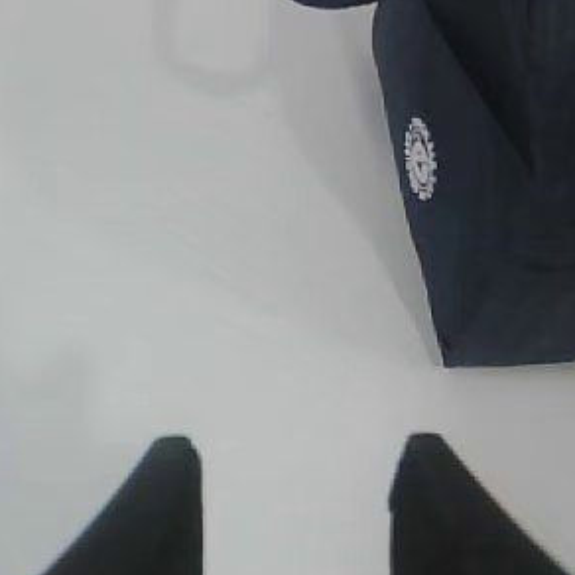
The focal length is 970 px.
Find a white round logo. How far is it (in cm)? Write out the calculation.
Pixel: (420, 148)
Edge pixels: (420, 119), (420, 199)
Apparent size = 199 - 119 = 80 px
Physical size ≈ 3.4 cm
Distance from the camera = focal length · physical size / apparent size = 970 · 3.4 / 80 = 41.2 cm
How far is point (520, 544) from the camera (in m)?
0.090
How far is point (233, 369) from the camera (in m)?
0.419
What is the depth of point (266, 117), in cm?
50.4
